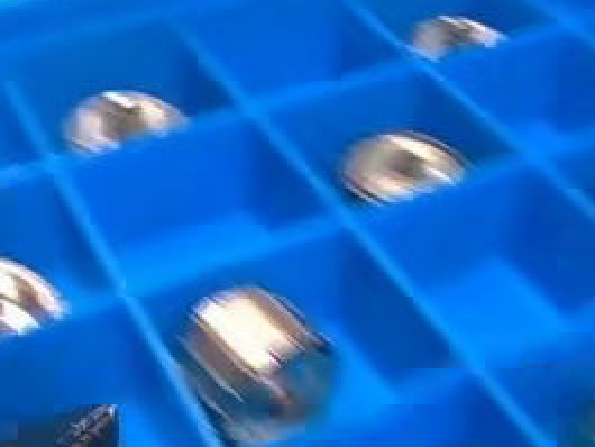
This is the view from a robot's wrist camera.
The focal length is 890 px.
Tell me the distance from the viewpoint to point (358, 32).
Approximately 29.5 cm.
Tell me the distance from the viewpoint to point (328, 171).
Approximately 26.8 cm.
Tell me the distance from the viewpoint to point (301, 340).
Approximately 20.0 cm.
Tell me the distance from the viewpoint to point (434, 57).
Approximately 27.3 cm.
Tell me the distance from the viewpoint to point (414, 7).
Approximately 31.4 cm.
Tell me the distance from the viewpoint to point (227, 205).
Approximately 25.7 cm.
